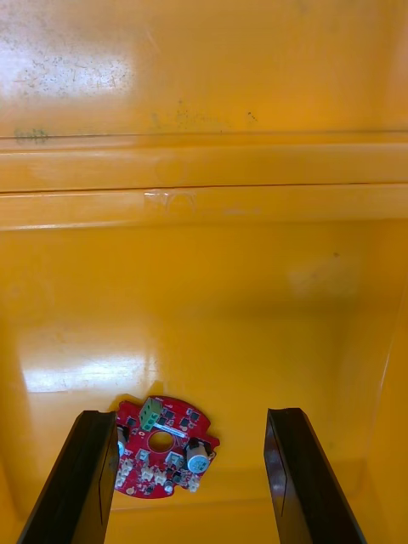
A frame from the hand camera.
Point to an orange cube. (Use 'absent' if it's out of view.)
absent
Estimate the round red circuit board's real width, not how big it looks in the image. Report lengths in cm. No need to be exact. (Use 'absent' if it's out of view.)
7 cm
